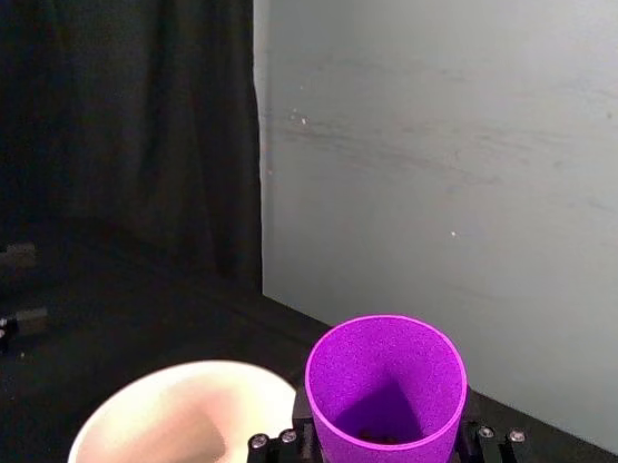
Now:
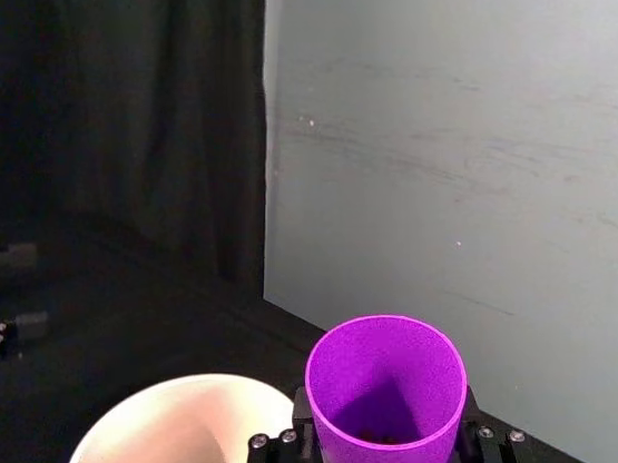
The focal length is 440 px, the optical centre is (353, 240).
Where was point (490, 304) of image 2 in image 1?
[487, 293]
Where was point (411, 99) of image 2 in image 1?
[401, 93]
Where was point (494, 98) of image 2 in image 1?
[483, 88]
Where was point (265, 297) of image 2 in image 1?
[264, 293]
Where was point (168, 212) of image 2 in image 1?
[165, 214]
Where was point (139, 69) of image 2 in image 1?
[131, 73]
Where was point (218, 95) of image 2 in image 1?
[211, 96]
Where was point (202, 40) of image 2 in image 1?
[192, 42]
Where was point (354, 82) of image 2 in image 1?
[344, 79]
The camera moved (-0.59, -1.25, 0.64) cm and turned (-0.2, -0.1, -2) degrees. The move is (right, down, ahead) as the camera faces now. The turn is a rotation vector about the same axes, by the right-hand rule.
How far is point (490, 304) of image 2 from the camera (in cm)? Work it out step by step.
Same point in image 1: (487, 293)
Lens distortion: small
Without the rotation = (487, 293) rotated by (0.2, 0.1, 2) degrees = (486, 296)
Parallax in y = 296 - 304 = -8 px, too small to triangulate
Estimated depth ≈ 71.2 cm
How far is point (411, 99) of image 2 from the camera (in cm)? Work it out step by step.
Same point in image 1: (401, 93)
Lens distortion: small
Without the rotation = (401, 93) rotated by (0.2, 0.1, 2) degrees = (407, 93)
Parallax in y = 93 - 99 = -6 px, too small to triangulate
Estimated depth ≈ 70.3 cm
